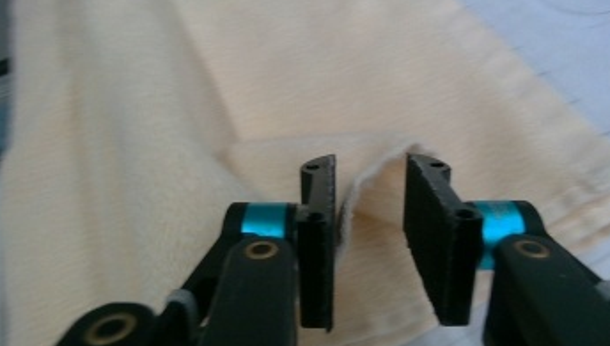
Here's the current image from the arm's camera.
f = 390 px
How far away from the viewer does point (401,332) sit? Somewhere near 10.5 centimeters.
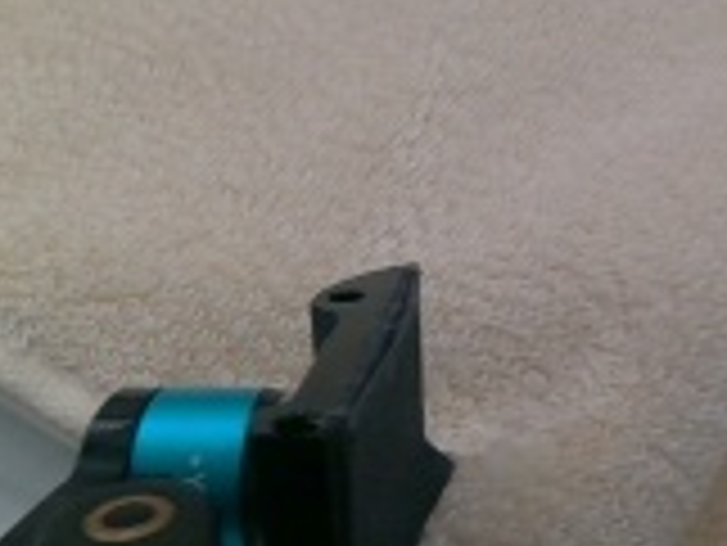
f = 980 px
How far away from the viewer does point (33,191) sit? Somewhere near 14.4 centimeters.
